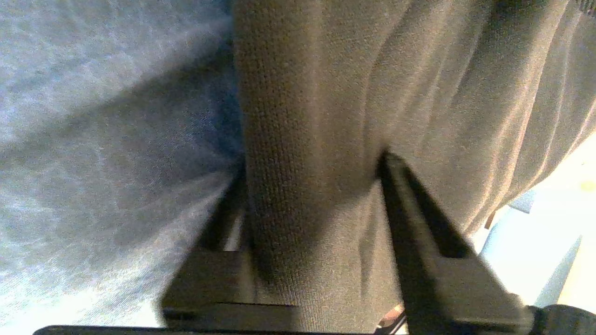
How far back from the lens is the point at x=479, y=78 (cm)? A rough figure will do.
14 cm
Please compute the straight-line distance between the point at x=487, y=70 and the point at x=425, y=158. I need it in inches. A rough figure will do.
2 in
